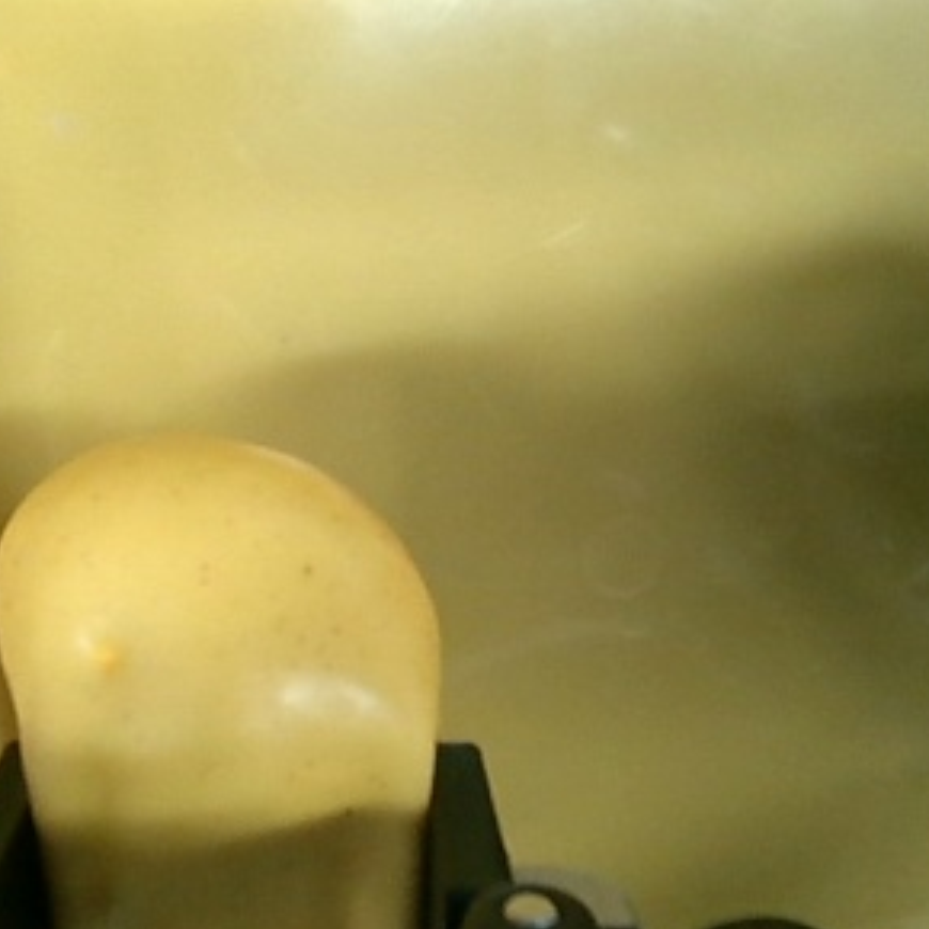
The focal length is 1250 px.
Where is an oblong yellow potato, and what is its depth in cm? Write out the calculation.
Pixel: (216, 619)
Endpoints: (35, 816), (429, 747)
Apparent span = sqrt((429 - 35)^2 + (816 - 747)^2) = 400 px
Physical span: about 4.5 cm
Distance = focal length * physical span / apparent span = 1250 * 4.5 / 400 = 14.1 cm
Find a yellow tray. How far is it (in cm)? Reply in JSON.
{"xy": [728, 148], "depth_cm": 20.4}
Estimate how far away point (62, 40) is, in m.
0.184
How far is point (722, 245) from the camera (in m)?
0.208
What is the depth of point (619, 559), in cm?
22.0
